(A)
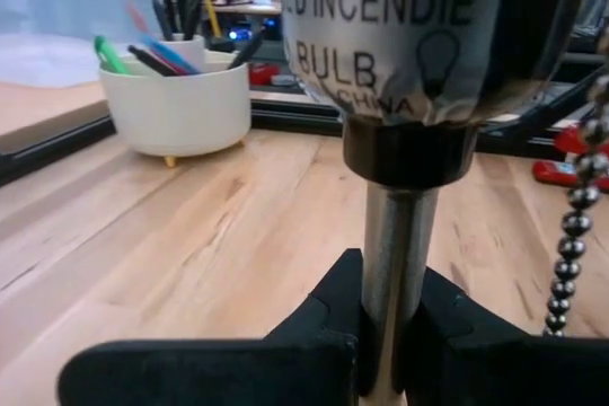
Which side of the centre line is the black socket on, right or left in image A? right
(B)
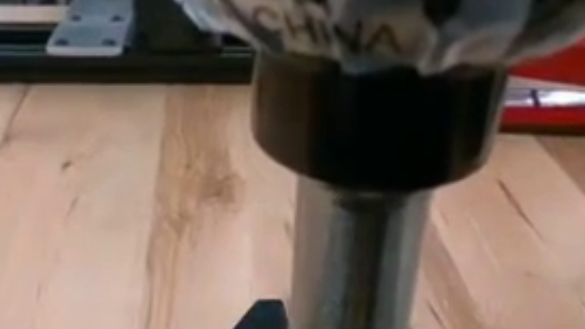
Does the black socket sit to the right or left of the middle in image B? right
